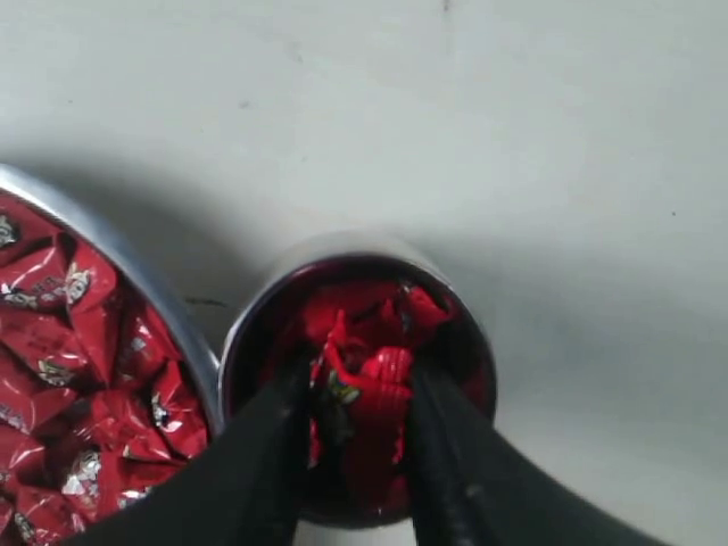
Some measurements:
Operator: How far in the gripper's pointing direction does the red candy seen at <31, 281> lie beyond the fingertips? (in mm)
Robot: 69 mm in the pointing direction.
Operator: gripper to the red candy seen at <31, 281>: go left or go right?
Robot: Left, that's it.
